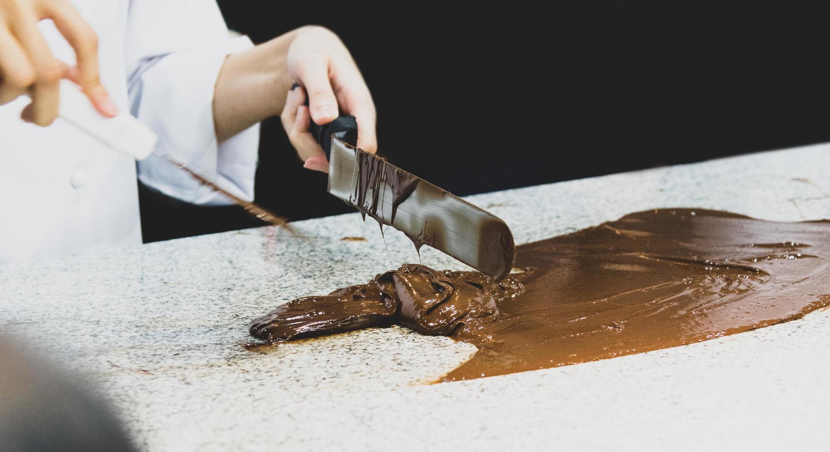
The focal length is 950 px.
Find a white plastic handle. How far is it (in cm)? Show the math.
Pixel: (104, 126)
Endpoints: (61, 98), (152, 150)
Apparent span = √((152 - 61)² + (150 - 98)²) = 105 px
Actual span ≈ 8.5 cm
Distance from the camera = focal length · actual span / apparent span = 950 · 8.5 / 105 = 76.9 cm
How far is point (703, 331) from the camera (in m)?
0.780
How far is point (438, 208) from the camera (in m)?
0.766
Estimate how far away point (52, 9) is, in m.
0.727
